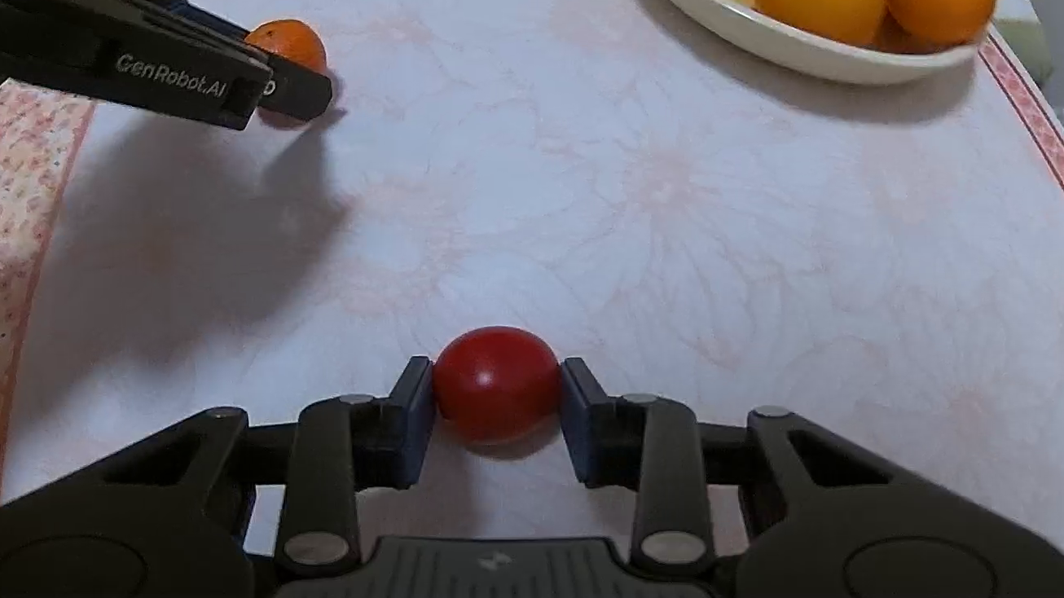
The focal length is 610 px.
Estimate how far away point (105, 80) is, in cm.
11.0
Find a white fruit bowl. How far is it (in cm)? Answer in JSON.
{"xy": [794, 41], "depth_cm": 19.7}
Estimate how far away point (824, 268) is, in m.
0.184
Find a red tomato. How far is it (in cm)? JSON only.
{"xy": [494, 384], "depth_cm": 13.9}
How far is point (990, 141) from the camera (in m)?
0.208
